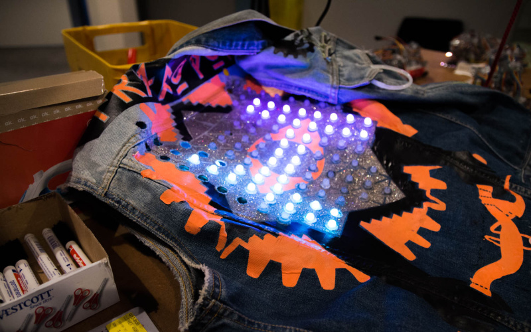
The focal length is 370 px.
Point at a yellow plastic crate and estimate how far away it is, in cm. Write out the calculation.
Pixel: (119, 57)
Opposite edges: (67, 57), (196, 28)
Span in the image = √((196 - 67)² + (57 - 28)²) = 132 px
True span ≈ 32.4 cm
Distance from the camera = focal length × true span / span in the image = 370 × 32.4 / 132 = 90.8 cm
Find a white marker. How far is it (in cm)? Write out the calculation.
Pixel: (59, 251)
Opposite edges: (44, 228), (71, 270)
Span in the image = √((71 - 44)² + (270 - 228)²) = 50 px
True span ≈ 6.5 cm
Distance from the camera = focal length × true span / span in the image = 370 × 6.5 / 50 = 48.1 cm
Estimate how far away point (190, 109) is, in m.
0.655
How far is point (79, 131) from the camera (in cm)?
55.8
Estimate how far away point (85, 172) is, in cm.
52.0
